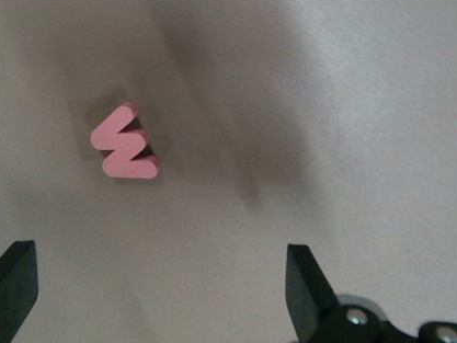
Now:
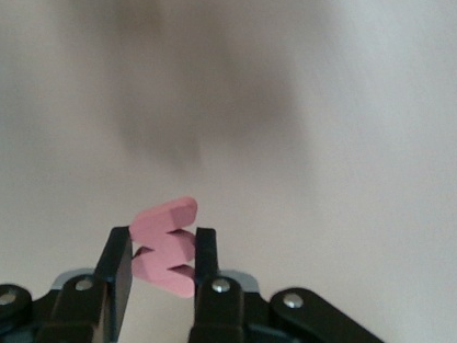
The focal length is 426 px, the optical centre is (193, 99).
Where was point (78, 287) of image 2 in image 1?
on the gripper
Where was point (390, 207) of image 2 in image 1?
[389, 298]
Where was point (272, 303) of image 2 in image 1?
on the gripper
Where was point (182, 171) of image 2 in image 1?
[167, 288]
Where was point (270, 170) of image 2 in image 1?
[258, 276]
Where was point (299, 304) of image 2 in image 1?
on the gripper
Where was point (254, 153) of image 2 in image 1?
[239, 261]
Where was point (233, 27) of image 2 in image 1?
[198, 137]
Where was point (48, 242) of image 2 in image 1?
out of view
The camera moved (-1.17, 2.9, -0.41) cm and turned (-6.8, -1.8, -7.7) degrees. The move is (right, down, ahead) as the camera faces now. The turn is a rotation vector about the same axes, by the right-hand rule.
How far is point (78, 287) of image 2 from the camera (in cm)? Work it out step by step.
Match in image 1: it moves with the camera, so can't triangulate
Depth ≈ 11.6 cm
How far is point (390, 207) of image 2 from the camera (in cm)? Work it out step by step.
Match in image 1: (389, 298)
Lens distortion: small
With the camera's turn undone = (389, 298) rotated by (6.8, 1.8, 7.7) degrees = (371, 266)
Shift in y = 266 − 207 = 59 px
Pixels from centre = 266 − 99 = 167 px
Depth = (focal length × move down − pixels from centre × move ahead) ÷ shift = (426 × 2.9 − 167 × (-0.41)) ÷ 59 = (1235.4 − (-68.47)) ÷ 59 = 1303.87 ÷ 59 = 22.1 cm
